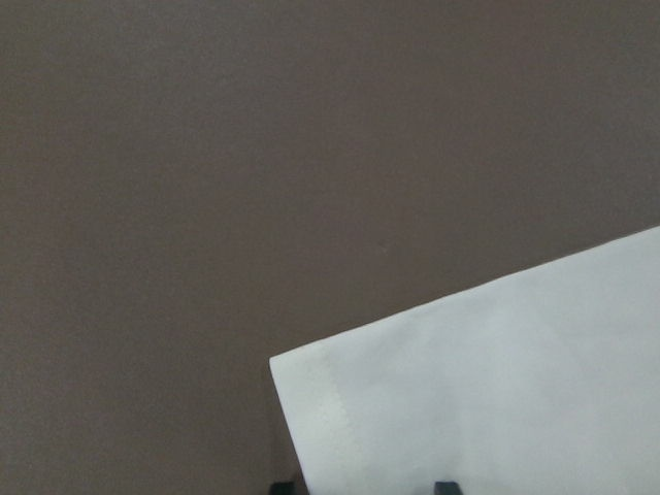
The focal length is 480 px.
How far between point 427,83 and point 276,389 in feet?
0.415

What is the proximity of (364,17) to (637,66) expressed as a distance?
10.9 centimetres

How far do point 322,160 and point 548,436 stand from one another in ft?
0.399

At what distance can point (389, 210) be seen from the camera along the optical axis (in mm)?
174

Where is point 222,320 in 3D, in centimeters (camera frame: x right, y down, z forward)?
(-3.7, 2.4, 16.6)

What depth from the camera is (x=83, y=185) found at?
17.7cm

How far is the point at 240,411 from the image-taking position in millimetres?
159

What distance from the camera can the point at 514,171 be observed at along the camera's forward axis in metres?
0.177

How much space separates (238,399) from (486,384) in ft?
0.270

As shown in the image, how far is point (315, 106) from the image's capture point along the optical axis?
0.184 m

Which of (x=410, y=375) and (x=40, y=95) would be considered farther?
(x=40, y=95)

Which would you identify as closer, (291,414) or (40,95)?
(291,414)

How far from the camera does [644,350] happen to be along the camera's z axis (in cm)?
16.1

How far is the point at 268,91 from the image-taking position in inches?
7.29

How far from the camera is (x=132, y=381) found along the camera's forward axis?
0.530ft

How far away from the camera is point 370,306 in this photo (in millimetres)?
167

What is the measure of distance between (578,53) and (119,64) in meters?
0.180

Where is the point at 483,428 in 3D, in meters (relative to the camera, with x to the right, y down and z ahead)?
(0.049, 0.058, 0.156)

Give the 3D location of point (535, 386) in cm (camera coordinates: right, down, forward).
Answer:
(6.8, 4.5, 15.9)

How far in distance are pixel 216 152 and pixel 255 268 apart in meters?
0.047

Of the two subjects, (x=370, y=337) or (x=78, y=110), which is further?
(x=78, y=110)
